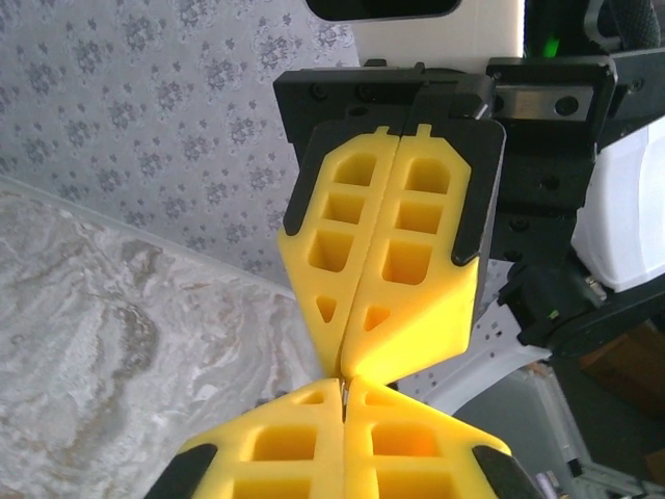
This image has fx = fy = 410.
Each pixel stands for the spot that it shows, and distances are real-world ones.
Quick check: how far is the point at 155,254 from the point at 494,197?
About 671 mm
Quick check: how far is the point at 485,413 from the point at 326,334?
About 823 mm
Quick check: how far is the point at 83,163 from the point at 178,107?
About 209 mm
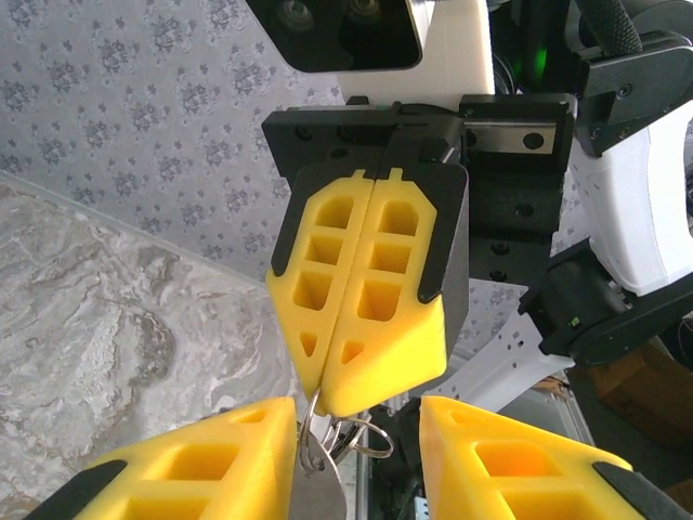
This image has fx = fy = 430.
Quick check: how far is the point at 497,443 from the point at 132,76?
About 693 mm
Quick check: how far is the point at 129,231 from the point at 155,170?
About 109 mm
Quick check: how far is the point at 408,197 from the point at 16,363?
About 537 mm
